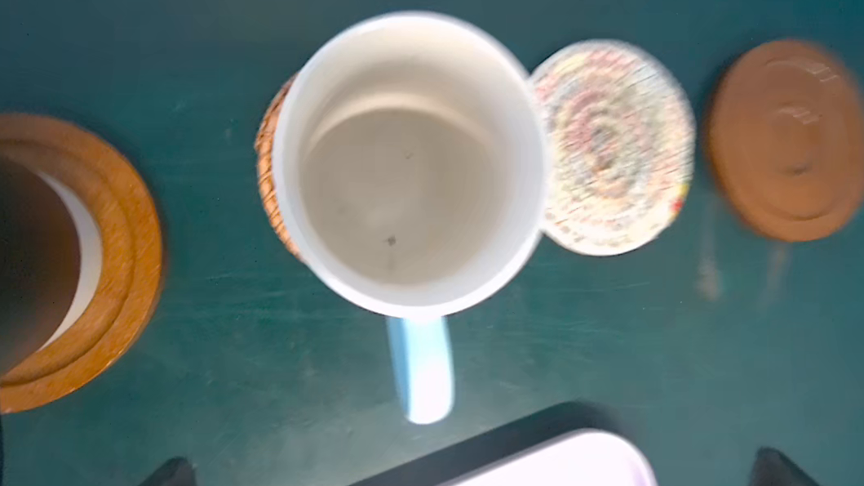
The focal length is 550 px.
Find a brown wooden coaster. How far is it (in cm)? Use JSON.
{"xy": [786, 131], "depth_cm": 31.6}
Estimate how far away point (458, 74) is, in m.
0.194
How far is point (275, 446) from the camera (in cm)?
24.2
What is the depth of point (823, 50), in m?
0.338
